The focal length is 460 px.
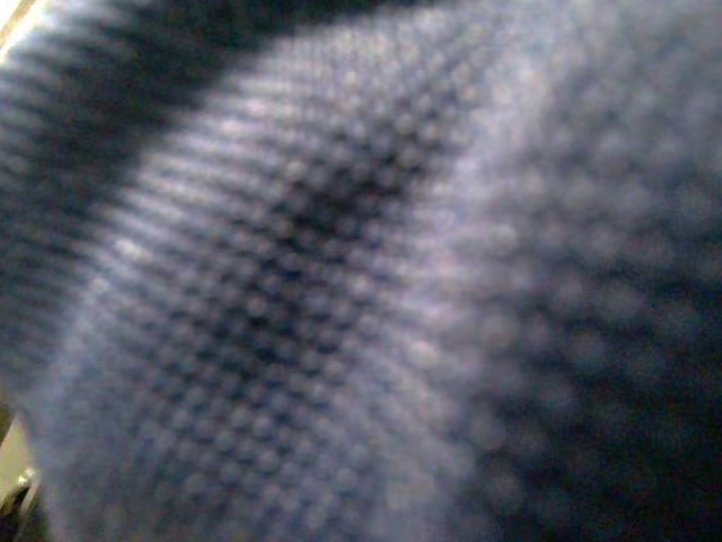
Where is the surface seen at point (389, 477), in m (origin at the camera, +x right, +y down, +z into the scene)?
(0.004, 0.028, 0.061)

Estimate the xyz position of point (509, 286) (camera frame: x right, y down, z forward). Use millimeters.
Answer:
(22, 3, 68)

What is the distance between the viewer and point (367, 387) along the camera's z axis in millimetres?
66

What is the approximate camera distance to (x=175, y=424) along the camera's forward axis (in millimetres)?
69

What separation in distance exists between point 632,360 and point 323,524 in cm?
4.9

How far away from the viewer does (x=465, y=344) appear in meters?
0.070

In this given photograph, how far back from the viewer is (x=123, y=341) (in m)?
0.074

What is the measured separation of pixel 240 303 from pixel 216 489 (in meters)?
0.027

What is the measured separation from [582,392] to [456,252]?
0.093ft

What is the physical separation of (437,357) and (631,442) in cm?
3.0

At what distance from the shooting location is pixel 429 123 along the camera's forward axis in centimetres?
6.3

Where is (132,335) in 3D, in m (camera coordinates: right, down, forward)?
(-0.037, 0.011, 0.074)

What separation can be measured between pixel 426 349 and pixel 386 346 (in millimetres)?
12

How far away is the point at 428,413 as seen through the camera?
79mm

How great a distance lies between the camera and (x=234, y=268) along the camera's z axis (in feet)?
0.238

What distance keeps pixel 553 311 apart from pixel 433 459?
3.1cm

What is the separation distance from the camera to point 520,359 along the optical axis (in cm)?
7.0

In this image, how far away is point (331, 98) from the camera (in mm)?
66
